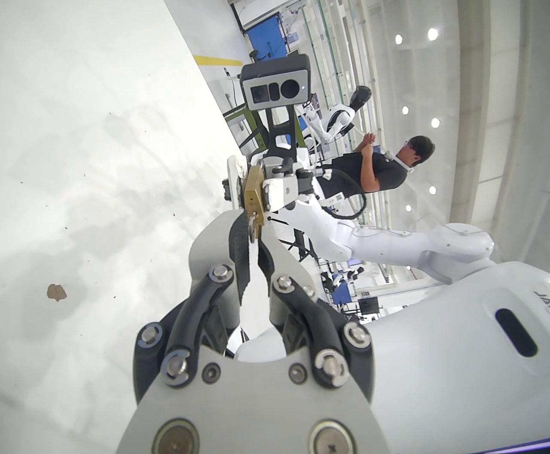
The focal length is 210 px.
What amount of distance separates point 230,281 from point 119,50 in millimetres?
373

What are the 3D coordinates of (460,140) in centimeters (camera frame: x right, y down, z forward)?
(433.4, -191.7, 415.7)

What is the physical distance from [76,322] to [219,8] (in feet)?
17.027

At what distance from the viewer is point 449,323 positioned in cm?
30.1

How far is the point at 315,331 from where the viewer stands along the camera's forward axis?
70 mm

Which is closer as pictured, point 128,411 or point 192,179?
point 128,411

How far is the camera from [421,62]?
3886mm

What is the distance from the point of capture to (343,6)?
4147mm

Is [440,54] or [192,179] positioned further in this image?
[440,54]

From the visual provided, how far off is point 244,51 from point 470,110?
474.8 cm

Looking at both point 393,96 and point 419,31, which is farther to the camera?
point 393,96

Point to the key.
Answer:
(251,224)

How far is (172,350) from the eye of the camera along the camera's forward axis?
0.204 feet

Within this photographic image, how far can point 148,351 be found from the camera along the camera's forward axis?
0.066 meters

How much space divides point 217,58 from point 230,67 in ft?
1.560

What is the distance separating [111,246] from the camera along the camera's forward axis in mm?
198

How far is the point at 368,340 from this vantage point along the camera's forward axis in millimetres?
71

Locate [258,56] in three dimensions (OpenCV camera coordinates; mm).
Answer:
(-53, -3838, 4412)
